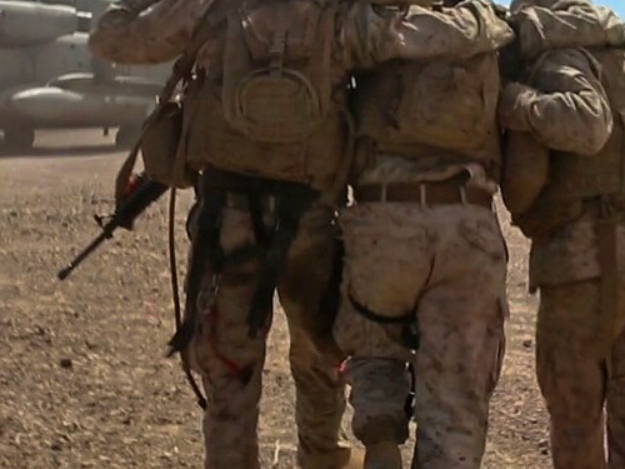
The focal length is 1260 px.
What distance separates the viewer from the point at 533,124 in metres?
3.25

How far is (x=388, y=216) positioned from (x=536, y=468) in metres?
1.85

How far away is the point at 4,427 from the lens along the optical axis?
4.71m

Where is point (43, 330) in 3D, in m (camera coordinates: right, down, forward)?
(-1.31, 0.47, 6.13)

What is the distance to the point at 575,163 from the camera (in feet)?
11.2

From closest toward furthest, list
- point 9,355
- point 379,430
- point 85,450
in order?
point 379,430, point 85,450, point 9,355

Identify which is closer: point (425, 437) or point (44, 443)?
point (425, 437)

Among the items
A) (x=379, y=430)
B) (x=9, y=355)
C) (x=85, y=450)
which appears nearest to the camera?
(x=379, y=430)

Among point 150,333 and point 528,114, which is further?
point 150,333

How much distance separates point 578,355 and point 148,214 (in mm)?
7274

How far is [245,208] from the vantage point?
342 cm

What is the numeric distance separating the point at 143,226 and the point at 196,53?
609 centimetres

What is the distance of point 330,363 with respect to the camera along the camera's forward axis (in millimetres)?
3835

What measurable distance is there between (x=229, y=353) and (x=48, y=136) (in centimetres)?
2361

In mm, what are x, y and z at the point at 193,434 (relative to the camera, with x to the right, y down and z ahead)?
(-465, 780, 4901)

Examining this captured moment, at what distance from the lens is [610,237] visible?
3.35 m

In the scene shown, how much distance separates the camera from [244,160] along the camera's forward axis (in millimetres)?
3388

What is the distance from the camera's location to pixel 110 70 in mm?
20152

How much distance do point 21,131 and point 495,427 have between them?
15.6 metres

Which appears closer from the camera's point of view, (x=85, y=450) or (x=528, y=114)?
(x=528, y=114)

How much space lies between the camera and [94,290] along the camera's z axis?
7223 millimetres

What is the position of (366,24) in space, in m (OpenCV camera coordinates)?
(0.14, -0.55, 3.30)

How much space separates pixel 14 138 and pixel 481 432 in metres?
17.4
